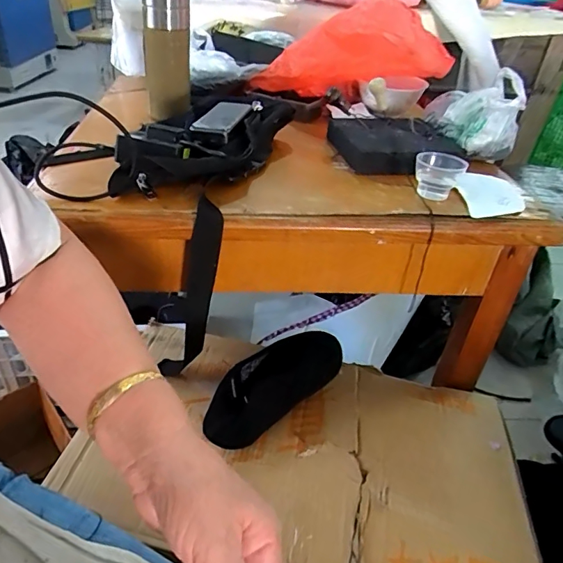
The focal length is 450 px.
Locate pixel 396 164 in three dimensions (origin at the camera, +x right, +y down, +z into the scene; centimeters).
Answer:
(14.6, -15.1, 58.0)

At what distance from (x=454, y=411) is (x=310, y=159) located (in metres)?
0.40

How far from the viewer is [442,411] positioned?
0.65 m

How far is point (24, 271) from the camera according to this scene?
30.3 cm

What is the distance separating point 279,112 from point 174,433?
0.48 metres

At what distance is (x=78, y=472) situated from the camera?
540 mm

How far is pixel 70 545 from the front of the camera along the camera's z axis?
33.8cm

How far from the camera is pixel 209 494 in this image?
0.867 feet

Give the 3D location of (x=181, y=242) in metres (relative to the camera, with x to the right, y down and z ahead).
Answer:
(-0.111, -0.044, 0.493)

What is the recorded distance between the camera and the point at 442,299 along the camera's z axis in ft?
3.41

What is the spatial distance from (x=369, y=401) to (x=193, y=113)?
47.0cm

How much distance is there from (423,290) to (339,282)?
0.354 feet

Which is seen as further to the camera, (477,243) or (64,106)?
(64,106)

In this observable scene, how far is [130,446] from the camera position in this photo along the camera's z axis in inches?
11.18

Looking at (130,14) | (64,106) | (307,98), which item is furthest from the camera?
(64,106)

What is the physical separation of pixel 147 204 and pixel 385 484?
41.8 centimetres

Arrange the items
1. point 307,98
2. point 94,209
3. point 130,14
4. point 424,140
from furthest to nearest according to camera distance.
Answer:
point 130,14, point 307,98, point 424,140, point 94,209

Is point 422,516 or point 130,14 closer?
point 422,516

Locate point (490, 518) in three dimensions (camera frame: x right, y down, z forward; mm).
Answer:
(232, 264, 543)

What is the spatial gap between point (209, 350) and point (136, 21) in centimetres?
66.3

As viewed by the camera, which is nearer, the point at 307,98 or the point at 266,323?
the point at 307,98

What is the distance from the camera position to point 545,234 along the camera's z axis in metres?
0.53

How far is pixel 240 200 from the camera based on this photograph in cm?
49.9
